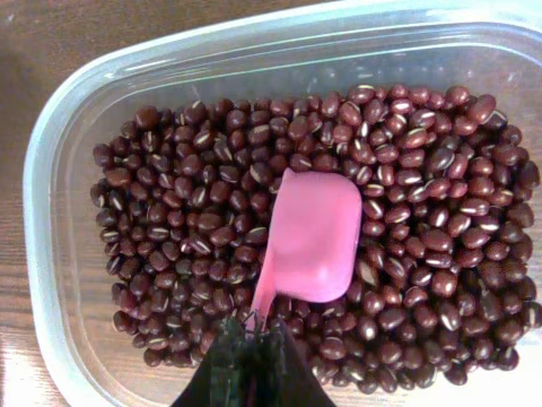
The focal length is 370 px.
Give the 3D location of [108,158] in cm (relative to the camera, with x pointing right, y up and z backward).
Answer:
(-5.4, 1.5, -12.1)

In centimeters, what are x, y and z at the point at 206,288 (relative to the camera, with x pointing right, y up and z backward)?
(-2.2, -2.8, -12.1)

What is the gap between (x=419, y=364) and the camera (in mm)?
108

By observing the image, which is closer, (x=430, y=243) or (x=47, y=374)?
(x=430, y=243)

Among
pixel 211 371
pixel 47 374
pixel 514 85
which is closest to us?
pixel 211 371

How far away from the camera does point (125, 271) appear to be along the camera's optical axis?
12.6cm

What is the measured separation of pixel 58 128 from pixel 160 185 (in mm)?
35

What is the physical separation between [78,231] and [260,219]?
0.402 feet

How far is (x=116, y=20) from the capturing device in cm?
18.3

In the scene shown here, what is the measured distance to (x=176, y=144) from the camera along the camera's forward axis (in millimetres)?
122

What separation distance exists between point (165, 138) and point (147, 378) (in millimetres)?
133

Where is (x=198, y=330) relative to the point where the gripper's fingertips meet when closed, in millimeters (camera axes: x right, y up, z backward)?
(-21, -7, -26)

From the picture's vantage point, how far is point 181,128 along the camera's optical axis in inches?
4.75

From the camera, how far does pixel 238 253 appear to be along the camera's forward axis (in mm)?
118

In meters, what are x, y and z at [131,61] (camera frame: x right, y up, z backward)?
(-0.039, 0.040, -0.101)

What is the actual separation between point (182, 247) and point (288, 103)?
2.34 inches

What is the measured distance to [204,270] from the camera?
4.77 inches

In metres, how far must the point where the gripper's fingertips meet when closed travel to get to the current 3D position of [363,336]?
0.04

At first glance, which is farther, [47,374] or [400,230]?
[47,374]

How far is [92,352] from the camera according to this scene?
19.4cm

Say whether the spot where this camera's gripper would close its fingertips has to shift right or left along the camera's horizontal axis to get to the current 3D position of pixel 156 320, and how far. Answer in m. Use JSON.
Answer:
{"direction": "left", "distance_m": 0.036}

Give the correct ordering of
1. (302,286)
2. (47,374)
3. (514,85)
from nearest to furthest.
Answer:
(302,286) → (514,85) → (47,374)

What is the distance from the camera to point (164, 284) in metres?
0.12

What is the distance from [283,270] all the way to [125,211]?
0.193 ft

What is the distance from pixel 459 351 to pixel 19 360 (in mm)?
228

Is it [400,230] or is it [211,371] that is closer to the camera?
[211,371]

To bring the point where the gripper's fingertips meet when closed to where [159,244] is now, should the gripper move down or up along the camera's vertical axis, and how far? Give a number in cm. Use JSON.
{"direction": "up", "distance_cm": 2.0}
